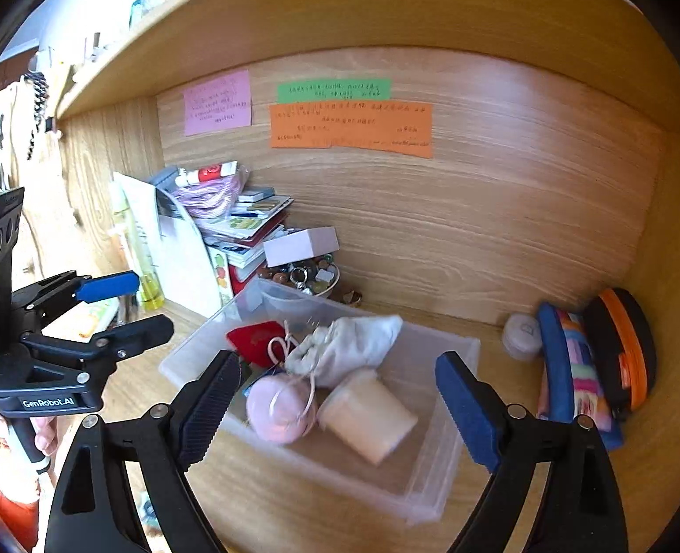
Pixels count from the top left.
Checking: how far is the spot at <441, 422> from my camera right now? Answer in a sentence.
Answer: It's 8.8 in away.
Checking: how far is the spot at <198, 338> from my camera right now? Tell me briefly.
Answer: Depth: 9.5 in.
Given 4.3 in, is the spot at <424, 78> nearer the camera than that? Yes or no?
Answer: No
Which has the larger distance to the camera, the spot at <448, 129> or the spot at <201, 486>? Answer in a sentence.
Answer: The spot at <448, 129> is the more distant one.
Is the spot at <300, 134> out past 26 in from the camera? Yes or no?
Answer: No
